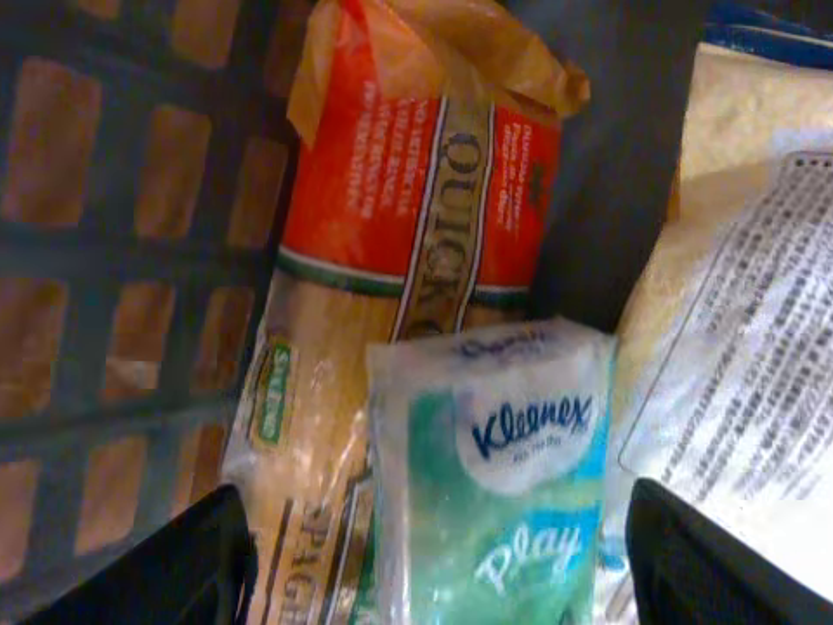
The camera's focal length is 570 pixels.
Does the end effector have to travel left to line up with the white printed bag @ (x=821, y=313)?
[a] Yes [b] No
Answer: b
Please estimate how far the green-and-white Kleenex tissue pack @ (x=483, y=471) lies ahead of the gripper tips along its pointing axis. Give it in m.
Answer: 0.019 m
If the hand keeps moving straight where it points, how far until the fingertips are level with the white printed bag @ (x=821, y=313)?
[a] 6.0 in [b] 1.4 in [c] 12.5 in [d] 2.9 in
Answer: b
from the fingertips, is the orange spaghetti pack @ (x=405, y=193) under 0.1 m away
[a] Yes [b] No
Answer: a
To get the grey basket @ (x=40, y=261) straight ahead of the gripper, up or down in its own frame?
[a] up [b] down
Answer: a
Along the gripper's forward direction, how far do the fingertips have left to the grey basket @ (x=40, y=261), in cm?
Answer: 2.6 cm
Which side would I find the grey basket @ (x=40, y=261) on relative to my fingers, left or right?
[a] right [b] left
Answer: b
